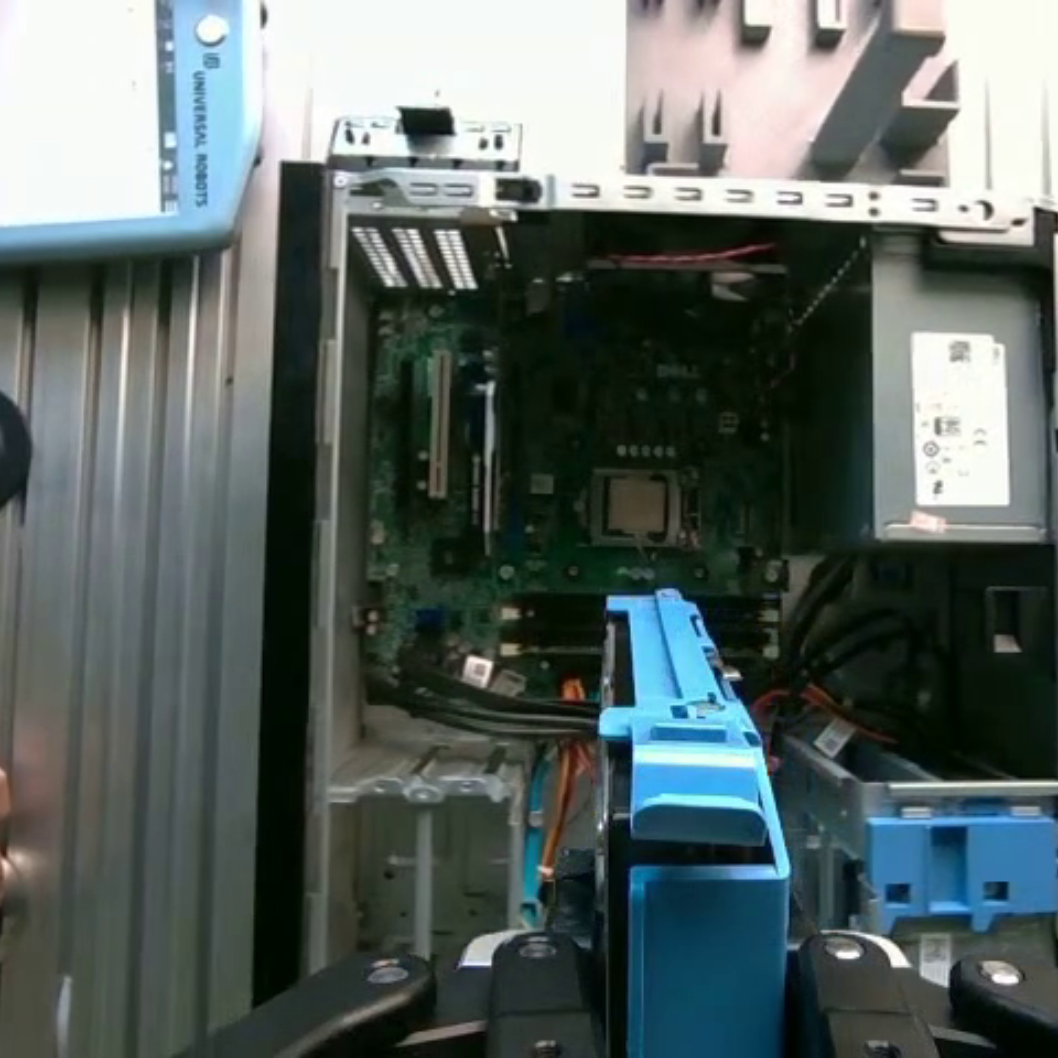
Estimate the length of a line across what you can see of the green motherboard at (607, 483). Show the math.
True span ≈ 24.5 cm
Edge pixels: (371, 483), (783, 483)
Apparent span = 783 - 371 = 412 px
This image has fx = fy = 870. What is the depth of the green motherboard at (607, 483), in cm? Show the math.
Depth = focal length · true span / apparent span = 870 · 24.5 / 412 = 51.7 cm
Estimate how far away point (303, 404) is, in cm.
35.7
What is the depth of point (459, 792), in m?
0.366
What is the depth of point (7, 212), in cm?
49.7
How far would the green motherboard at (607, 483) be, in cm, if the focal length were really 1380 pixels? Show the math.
Depth = focal length · true span / apparent span = 1380 · 24.5 / 412 = 82.1 cm
